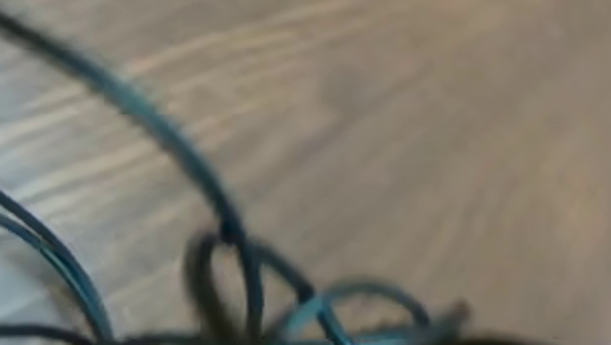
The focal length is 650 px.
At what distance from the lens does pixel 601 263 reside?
0.500 metres

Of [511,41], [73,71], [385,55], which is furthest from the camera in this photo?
[511,41]

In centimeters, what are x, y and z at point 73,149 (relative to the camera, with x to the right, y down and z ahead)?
(-9.9, -1.0, 27.6)

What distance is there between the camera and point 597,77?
0.575 metres

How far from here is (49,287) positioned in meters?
0.257

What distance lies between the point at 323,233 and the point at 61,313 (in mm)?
141

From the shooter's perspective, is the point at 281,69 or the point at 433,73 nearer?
the point at 281,69

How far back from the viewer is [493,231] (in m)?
0.432

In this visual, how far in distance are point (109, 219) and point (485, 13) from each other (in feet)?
1.115

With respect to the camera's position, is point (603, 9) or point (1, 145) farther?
point (603, 9)

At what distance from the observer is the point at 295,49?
36.7 cm

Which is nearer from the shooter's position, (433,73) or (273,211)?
(273,211)

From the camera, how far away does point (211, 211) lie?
1.015 ft

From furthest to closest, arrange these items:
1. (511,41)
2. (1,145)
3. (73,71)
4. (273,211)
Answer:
(511,41) > (273,211) > (73,71) > (1,145)

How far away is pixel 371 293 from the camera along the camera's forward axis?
35.6 cm

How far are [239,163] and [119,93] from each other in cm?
6.8

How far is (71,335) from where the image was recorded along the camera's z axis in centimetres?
25.7

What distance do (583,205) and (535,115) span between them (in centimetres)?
8.0

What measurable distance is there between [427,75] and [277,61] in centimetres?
12.3

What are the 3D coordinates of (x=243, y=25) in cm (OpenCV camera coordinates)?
(-3.4, -8.0, 35.0)

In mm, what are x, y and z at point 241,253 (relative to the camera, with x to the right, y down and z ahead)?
(-31, 39, 313)

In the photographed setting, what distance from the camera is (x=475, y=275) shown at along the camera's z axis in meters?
0.411

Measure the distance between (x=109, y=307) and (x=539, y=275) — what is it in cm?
30.2
